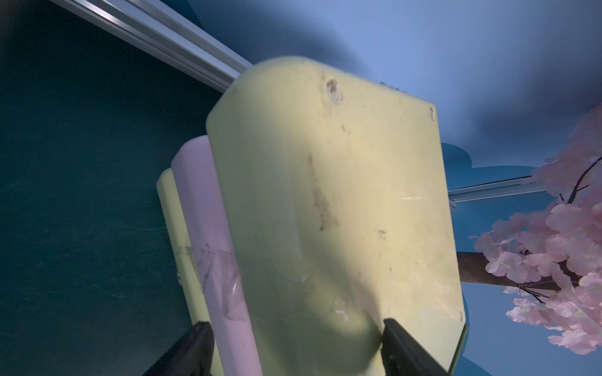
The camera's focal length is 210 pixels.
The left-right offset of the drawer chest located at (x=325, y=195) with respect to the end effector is one centimetre right.
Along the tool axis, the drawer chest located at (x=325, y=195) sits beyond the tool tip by one centimetre.
